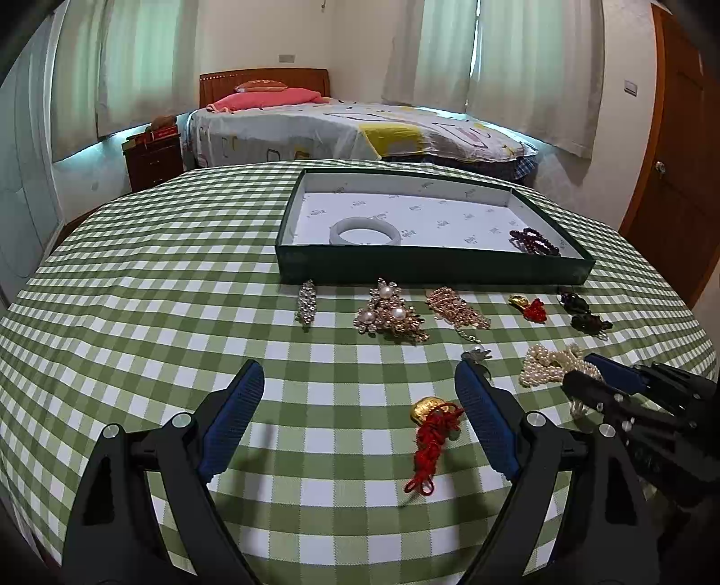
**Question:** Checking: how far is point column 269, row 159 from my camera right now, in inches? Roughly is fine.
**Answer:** 34

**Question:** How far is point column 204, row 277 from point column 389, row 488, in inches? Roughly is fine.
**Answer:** 8

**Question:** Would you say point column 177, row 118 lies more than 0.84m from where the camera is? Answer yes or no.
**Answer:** yes

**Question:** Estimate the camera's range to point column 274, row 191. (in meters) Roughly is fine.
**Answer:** 0.37

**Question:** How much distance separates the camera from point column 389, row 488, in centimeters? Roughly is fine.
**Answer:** 10

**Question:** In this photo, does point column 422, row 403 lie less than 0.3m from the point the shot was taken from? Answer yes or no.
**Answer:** yes

